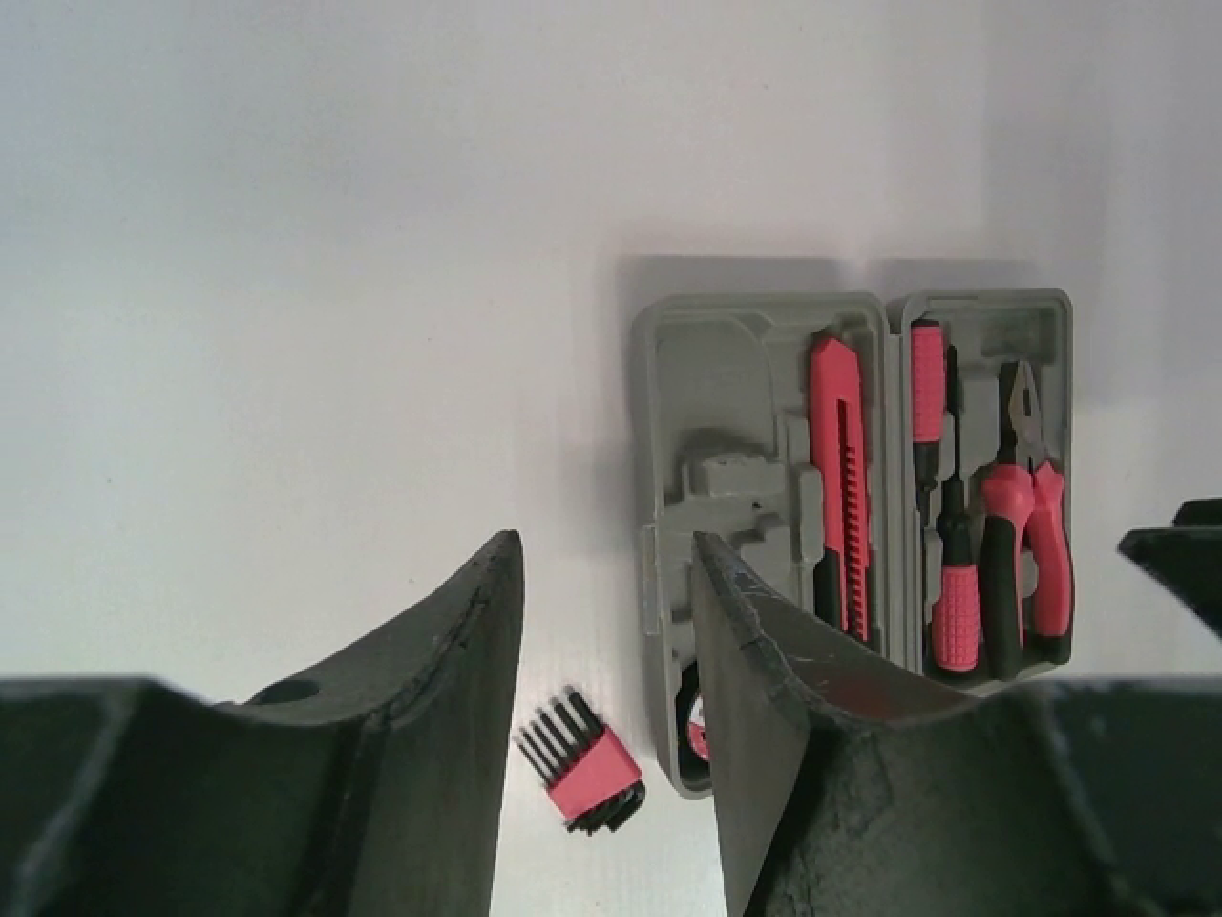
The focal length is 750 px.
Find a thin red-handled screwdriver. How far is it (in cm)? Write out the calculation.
Position in the image: (957, 610)
Opposite edges: (955, 348), (955, 671)
Span in pixels = 671 - 348 = 323 px
True span ≈ 15.8 cm
Distance = focal length * true span / span in pixels = 750 * 15.8 / 323 = 36.7 cm
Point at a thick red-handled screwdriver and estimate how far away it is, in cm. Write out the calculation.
Position in the image: (927, 333)
Opposite edges: (928, 319), (928, 509)
Span in pixels = 509 - 319 = 190 px
True span ≈ 8.9 cm
Distance = focal length * true span / span in pixels = 750 * 8.9 / 190 = 35.1 cm
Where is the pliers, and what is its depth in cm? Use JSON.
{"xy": [1024, 486], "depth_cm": 36.4}
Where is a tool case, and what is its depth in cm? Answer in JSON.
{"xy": [718, 362], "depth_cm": 30.6}
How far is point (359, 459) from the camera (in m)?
0.255
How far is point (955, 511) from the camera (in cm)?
36.0
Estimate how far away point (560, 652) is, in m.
0.293
